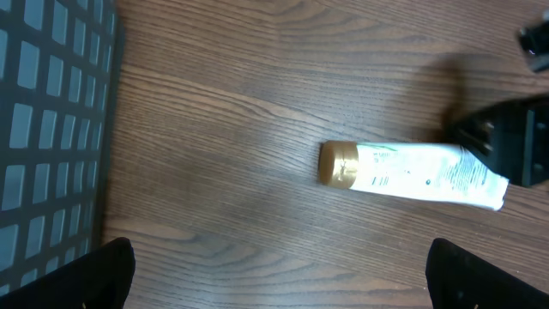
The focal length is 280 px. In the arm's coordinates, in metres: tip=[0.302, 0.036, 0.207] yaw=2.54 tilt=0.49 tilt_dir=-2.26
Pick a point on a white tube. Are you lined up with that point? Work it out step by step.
White tube: pixel (427, 172)
Going straight down, the gripper lands at: (265, 191)
Gap right in the image ≈ 0.162 m
Gap up in the image ≈ 0.024 m
Image right, in the arm's axes = (cos(yaw), sin(yaw)) = (cos(2.54), sin(2.54)) = (-0.824, 0.566)
Image up, in the arm's axes = (-sin(yaw), cos(yaw)) = (-0.566, -0.824)
Move = gap right × image right + gap up × image up = 0.162 × (-0.824, 0.566) + 0.024 × (-0.566, -0.824) = (-0.147, 0.072) m
Goal = tip + move = (0.302, 0.036) + (-0.147, 0.072) = (0.155, 0.108) m
Distance to move = √((-0.147)² + 0.072²) = 0.164 m
Lined up (within 0.02 m)? 0.164 ≥ 0.02, so no
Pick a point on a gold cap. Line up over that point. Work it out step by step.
Gold cap: pixel (338, 162)
Going straight down, the gripper lands at: (265, 191)
Gap right in the image ≈ 0.072 m
Gap up in the image ≈ 0.033 m
Image right, in the arm's axes = (cos(yaw), sin(yaw)) = (cos(2.54), sin(2.54)) = (-0.824, 0.566)
Image up, in the arm's axes = (-sin(yaw), cos(yaw)) = (-0.566, -0.824)
Move = gap right × image right + gap up × image up = 0.072 × (-0.824, 0.566) + 0.033 × (-0.566, -0.824) = (-0.078, 0.014) m
Goal = tip + move = (0.302, 0.036) + (-0.078, 0.014) = (0.224, 0.050) m
Distance to move = √((-0.078)² + 0.014²) = 0.079 m
Lined up to begin with (within 0.02 m)? 0.079 ≥ 0.02, so no
